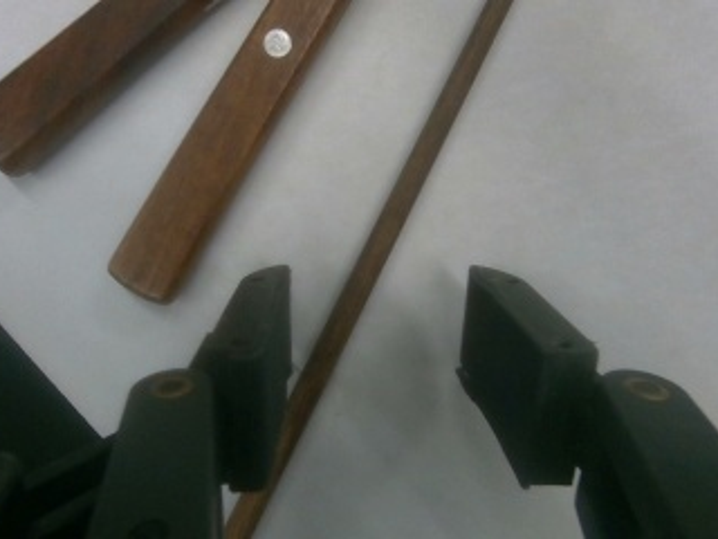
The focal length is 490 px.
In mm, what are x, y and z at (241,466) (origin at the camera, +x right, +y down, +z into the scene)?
(-17, 28, 70)

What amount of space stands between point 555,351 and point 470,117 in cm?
6.5

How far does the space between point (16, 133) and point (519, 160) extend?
0.111 m

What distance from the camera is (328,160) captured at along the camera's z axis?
113 mm

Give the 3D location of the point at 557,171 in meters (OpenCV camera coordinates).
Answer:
(0.046, -0.023, 0.116)

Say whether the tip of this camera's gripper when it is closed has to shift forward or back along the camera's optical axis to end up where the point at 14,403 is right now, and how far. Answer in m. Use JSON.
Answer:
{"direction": "forward", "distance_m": 0.048}

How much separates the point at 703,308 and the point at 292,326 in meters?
0.097

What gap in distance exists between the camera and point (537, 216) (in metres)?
0.116

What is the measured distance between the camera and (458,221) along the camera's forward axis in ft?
0.379

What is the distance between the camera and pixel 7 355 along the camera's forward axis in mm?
156

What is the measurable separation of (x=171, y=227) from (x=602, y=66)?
0.105 meters

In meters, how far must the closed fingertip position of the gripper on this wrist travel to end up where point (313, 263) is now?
0.016

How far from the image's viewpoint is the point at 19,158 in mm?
100

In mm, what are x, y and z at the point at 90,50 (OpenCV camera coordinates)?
(-57, -46, 99)

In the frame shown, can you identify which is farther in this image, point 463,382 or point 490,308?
point 463,382

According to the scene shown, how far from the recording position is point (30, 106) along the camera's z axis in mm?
99

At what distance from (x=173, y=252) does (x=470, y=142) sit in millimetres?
71

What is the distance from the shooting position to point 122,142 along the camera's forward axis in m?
0.110

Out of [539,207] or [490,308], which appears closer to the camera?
[490,308]

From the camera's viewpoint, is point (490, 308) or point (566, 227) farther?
point (566, 227)

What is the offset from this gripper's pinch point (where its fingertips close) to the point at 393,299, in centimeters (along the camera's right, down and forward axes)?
(0.5, 0.1, 0.3)

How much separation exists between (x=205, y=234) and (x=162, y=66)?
0.042 meters

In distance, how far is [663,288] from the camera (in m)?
0.118

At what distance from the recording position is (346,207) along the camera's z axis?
0.114 m

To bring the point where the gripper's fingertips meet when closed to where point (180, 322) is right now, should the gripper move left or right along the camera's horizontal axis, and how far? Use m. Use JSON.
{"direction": "left", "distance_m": 0.045}
